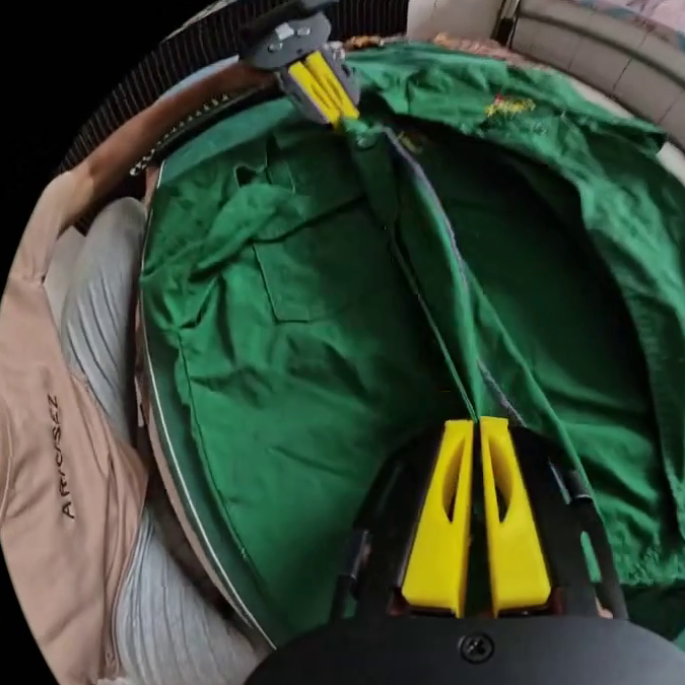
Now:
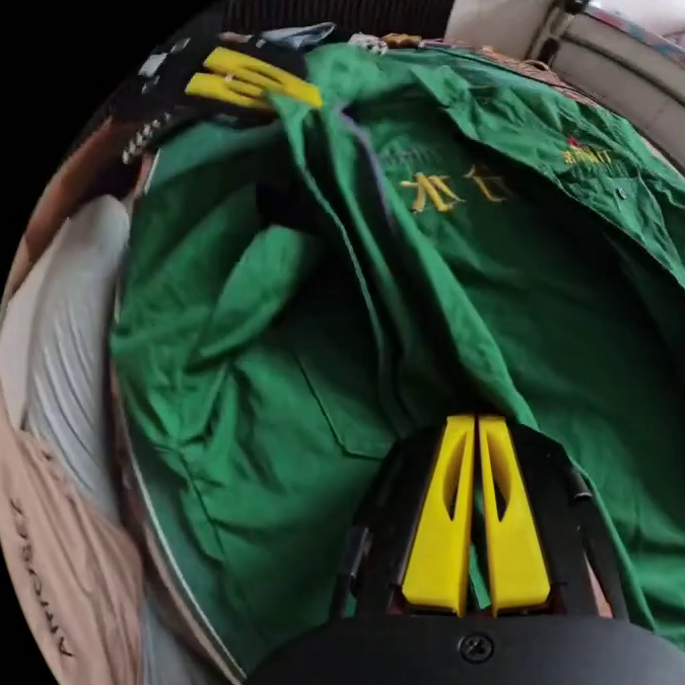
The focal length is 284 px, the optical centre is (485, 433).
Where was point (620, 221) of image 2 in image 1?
[533, 150]
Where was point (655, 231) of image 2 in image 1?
[575, 155]
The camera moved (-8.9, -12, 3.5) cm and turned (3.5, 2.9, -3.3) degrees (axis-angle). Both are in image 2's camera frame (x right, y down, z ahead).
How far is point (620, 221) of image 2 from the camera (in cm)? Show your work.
In image 1: (533, 150)
Lens distortion: too large to triangulate
Depth ≈ 26.9 cm
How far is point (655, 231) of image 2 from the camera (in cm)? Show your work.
In image 1: (575, 155)
Lens distortion: too large to triangulate
Depth ≈ 29.6 cm
